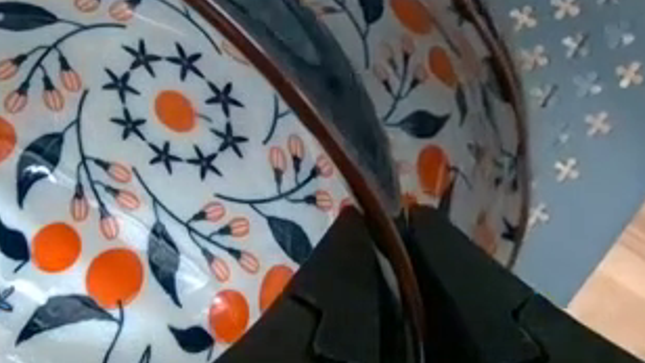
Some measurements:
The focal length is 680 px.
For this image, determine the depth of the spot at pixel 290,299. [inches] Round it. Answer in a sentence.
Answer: Along the camera's viewing axis, the spot at pixel 290,299 is 3 inches out.
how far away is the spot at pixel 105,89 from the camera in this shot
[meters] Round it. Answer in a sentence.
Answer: In this image, the depth of the spot at pixel 105,89 is roughly 0.14 meters.
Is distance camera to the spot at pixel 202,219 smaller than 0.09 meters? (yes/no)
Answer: No
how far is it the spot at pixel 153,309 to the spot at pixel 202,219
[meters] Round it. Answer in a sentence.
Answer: The straight-line distance between the spot at pixel 153,309 and the spot at pixel 202,219 is 0.02 meters.
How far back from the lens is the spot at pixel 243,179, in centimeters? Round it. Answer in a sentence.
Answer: The camera is separated from the spot at pixel 243,179 by 14 centimeters.
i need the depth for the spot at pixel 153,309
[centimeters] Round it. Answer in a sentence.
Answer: The camera is separated from the spot at pixel 153,309 by 15 centimeters.
